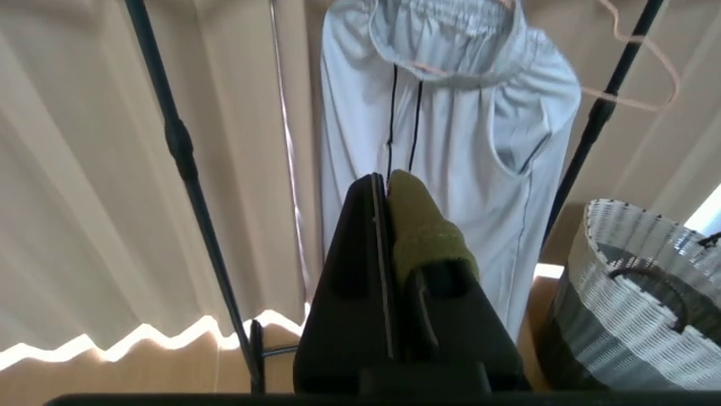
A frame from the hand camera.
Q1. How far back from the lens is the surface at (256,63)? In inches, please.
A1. 25.4

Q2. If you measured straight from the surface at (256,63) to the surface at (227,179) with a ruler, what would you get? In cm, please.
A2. 30.1

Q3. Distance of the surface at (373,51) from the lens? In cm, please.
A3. 57.6

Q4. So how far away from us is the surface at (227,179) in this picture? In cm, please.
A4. 84.1

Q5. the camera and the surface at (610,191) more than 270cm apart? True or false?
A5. false

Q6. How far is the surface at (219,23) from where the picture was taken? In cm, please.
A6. 61.5

